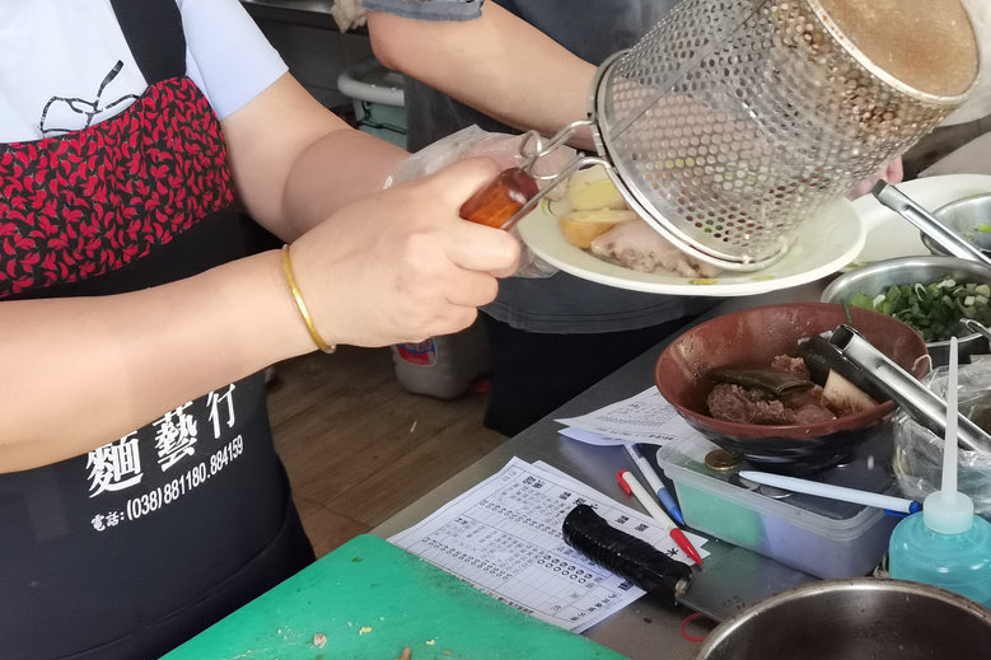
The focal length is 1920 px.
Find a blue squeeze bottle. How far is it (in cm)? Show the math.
Pixel: (950, 527)
Edges: (950, 340), (956, 591)
Span in the image = sqrt((956 - 950)**2 + (591 - 340)**2) = 251 px
Physical span ~ 13.5 cm
Depth = focal length * physical span / span in the image = 1920 * 13.5 / 251 = 103.3 cm
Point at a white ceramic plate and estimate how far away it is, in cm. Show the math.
Pixel: (784, 272)
Edges: (537, 254), (855, 254)
Span in the image = 855 - 537 = 318 px
Physical span ~ 18.5 cm
Depth = focal length * physical span / span in the image = 1920 * 18.5 / 318 = 111.7 cm
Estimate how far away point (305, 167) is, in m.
1.273
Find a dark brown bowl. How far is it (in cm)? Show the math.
Pixel: (760, 350)
Edges: (655, 383), (929, 368)
Span in the image = sqrt((929 - 655)**2 + (383 - 368)**2) = 274 px
Physical span ~ 17.6 cm
Depth = focal length * physical span / span in the image = 1920 * 17.6 / 274 = 123.3 cm
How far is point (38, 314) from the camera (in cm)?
101.4
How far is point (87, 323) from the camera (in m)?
1.017
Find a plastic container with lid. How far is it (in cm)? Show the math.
Pixel: (788, 514)
Edges: (669, 480), (891, 527)
Span in the image = sqrt((891 - 669)**2 + (527 - 480)**2) = 227 px
Physical span ~ 13.5 cm
Depth = focal length * physical span / span in the image = 1920 * 13.5 / 227 = 114.2 cm
